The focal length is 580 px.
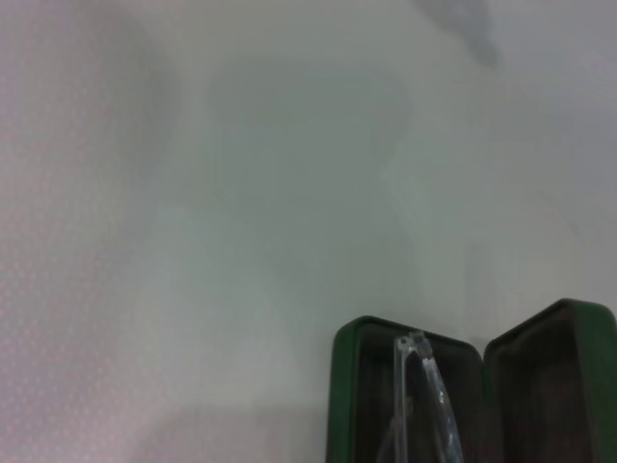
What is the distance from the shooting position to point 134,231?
218 millimetres

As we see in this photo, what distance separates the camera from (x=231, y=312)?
0.735ft

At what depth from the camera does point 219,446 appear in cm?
20.6

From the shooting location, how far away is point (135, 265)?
0.702 feet

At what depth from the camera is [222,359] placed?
0.710ft
